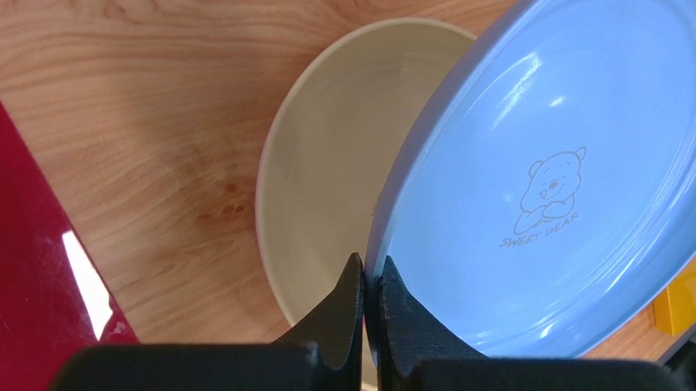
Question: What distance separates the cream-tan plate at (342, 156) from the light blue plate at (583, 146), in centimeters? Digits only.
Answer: 12

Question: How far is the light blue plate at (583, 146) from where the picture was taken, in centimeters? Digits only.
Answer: 16

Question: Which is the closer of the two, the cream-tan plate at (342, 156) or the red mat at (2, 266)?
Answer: red mat

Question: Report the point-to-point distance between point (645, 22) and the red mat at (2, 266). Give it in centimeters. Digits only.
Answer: 26

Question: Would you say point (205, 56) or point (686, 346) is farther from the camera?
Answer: point (686, 346)

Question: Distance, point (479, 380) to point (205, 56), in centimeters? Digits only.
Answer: 22

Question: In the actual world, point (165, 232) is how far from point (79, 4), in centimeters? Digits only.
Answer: 11

